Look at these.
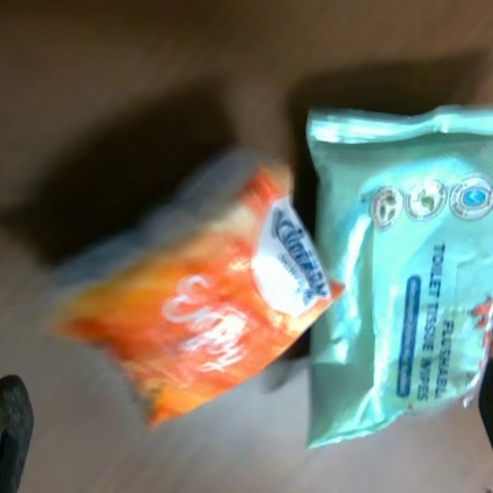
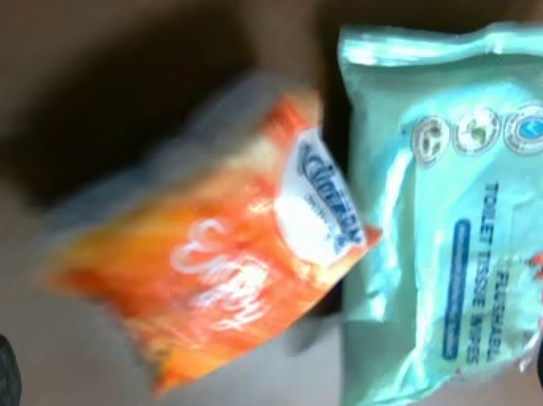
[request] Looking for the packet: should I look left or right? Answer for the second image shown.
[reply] right
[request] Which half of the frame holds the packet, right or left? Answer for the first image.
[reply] right
